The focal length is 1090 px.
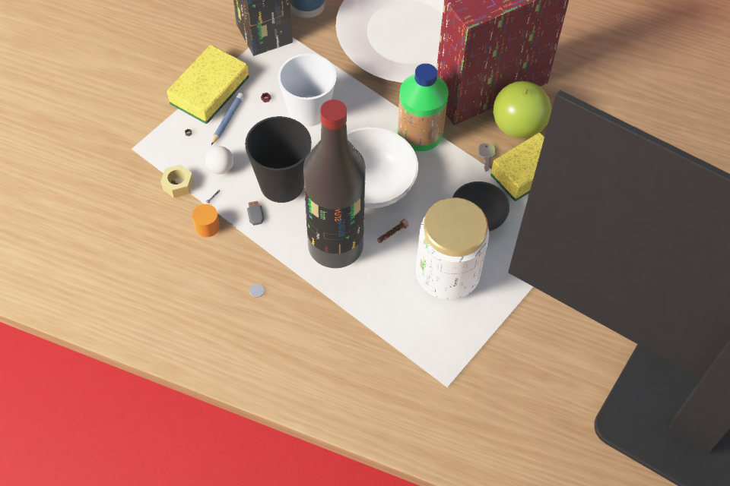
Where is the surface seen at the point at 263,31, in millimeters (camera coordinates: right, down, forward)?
(-151, -314, 1615)

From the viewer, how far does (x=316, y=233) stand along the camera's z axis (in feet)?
4.608

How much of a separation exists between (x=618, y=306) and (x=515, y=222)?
289mm

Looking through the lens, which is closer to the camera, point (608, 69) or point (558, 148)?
point (558, 148)

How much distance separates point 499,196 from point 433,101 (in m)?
0.161

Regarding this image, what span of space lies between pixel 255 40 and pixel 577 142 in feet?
2.294

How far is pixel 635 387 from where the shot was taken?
1.379 m

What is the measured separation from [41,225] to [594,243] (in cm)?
76.3

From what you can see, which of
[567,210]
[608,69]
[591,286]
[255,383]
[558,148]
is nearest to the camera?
[558,148]

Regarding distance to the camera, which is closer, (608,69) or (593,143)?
(593,143)

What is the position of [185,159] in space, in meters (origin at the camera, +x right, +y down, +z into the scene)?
(-0.257, -0.119, 1.554)

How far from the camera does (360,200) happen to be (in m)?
1.355

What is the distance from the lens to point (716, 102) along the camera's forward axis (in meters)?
1.624

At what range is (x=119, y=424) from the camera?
2.030 meters

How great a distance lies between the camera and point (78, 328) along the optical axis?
1.420 metres

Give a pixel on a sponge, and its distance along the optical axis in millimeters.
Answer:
[207,83], 1585 millimeters

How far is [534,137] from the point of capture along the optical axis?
5.045 feet

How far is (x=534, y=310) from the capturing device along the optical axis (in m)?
1.444
